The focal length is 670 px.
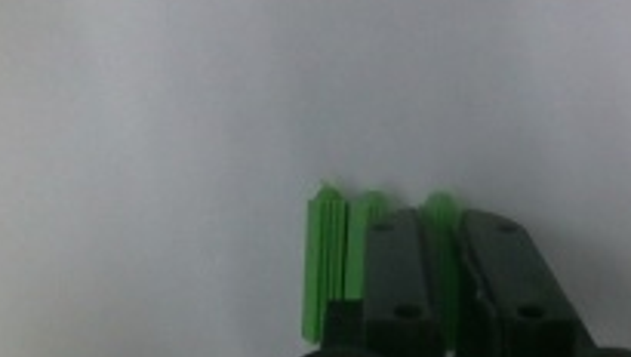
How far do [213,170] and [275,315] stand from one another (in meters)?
0.028

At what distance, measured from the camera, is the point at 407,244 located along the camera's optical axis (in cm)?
8.6

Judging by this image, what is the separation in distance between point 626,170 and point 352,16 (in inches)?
2.04

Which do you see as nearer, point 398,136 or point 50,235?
point 398,136

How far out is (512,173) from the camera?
0.351ft

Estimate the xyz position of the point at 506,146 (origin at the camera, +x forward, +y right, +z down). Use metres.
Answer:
(0.107, 0.031, -0.005)

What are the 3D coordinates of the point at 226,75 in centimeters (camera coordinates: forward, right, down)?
(12.3, -1.6, -1.8)

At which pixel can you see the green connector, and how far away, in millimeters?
(330,260), 99 millimeters

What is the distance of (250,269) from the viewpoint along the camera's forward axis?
0.121 metres

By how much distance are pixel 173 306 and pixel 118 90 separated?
0.041 m

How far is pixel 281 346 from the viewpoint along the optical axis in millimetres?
119

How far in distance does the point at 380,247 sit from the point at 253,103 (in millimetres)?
45

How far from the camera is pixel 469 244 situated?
3.40 inches

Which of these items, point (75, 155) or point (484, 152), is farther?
point (75, 155)

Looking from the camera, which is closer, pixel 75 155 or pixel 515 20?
pixel 515 20

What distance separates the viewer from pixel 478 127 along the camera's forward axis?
10.9 cm

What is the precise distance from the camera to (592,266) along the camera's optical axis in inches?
4.06

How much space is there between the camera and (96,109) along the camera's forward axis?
0.430 feet
